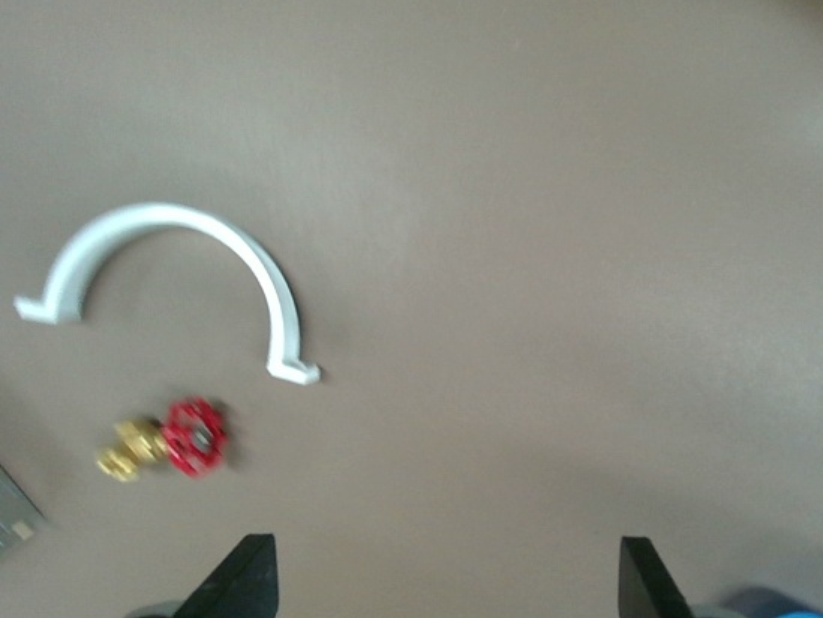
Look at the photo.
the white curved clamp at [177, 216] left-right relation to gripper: left
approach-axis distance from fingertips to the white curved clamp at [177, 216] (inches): 9.0
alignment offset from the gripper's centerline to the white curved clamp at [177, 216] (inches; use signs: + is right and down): -7.6, -5.1
